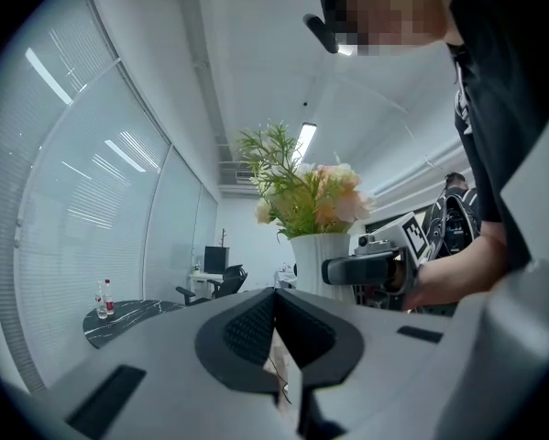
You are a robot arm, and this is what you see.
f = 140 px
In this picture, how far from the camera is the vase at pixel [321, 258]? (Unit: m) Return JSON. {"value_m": 0.14}
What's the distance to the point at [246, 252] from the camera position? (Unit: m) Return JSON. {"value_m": 3.44}
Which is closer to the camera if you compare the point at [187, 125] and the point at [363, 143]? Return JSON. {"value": "point at [187, 125]"}
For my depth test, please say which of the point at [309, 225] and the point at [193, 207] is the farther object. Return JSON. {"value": "point at [193, 207]"}
